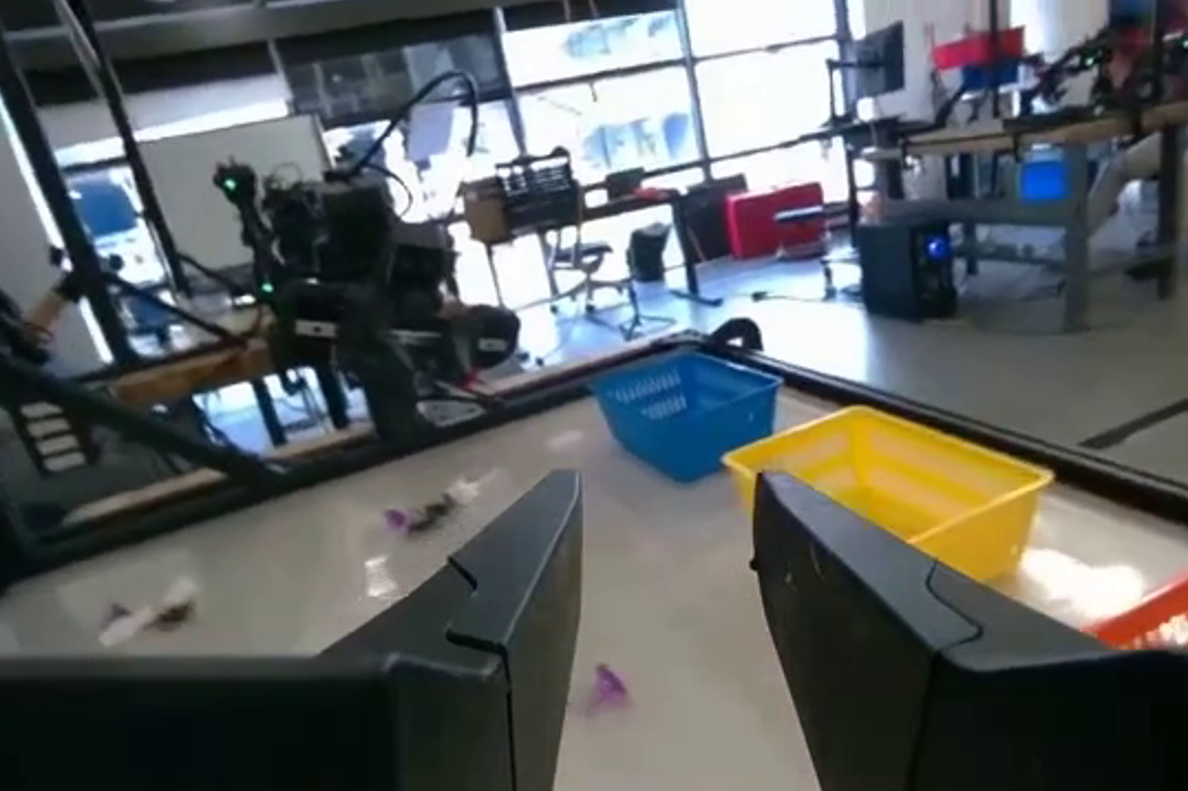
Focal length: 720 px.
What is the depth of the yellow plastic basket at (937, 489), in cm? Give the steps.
True size ≈ 16.0 cm
Edges: (757, 442), (1029, 526)
Size in pixels = sqrt((1029 - 757)^2 + (526 - 442)^2) = 285 px
Distance from the camera = focal length * true size / size in pixels = 720 * 16.0 / 285 = 40.4 cm
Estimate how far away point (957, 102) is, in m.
3.259
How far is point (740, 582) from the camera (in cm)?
41.4
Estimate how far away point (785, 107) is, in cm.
458.9
